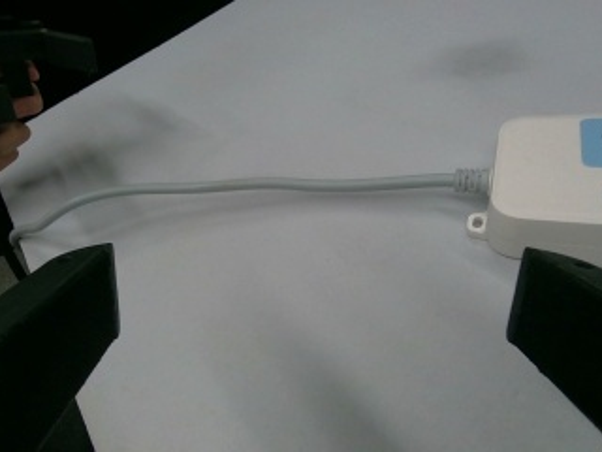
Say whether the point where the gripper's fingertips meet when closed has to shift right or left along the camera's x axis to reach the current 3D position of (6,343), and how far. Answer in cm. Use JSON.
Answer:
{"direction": "left", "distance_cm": 4.3}

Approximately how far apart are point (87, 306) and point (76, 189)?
313mm

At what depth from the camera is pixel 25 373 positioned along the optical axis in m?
0.059

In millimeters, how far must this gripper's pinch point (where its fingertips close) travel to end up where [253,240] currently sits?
134

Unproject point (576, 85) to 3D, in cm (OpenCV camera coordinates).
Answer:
(16.7, -8.5, 26.0)

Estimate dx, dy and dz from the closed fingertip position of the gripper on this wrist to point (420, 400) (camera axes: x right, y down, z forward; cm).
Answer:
(4.5, 6.1, 4.8)

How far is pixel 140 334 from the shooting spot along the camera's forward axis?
21.7 cm

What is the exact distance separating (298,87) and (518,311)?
0.301 metres

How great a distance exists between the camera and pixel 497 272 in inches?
7.45

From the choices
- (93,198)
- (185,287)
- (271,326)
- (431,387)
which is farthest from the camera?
(93,198)

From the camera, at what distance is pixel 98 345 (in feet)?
0.261

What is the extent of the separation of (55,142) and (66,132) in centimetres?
1.7

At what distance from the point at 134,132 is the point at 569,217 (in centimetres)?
35.5

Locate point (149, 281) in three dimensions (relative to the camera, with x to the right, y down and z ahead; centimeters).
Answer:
(-9.2, 3.4, 24.3)

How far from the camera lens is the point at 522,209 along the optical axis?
17.4cm

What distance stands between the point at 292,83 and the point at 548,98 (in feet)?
0.642

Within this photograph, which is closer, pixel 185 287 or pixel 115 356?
pixel 115 356

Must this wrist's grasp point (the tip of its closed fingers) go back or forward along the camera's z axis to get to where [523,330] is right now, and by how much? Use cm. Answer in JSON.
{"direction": "back", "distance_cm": 2.0}

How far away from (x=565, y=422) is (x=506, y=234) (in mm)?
73

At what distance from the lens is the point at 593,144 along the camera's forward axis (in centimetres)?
18.7

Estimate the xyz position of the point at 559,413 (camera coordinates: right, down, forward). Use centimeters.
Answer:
(8.9, 6.5, 14.7)

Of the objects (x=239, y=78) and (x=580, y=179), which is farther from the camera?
(x=239, y=78)

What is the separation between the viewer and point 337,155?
276 mm

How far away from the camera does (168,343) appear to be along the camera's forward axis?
0.209 metres

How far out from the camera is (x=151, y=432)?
0.179 meters

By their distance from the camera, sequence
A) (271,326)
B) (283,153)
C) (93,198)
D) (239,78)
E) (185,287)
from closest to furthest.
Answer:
1. (271,326)
2. (185,287)
3. (93,198)
4. (283,153)
5. (239,78)
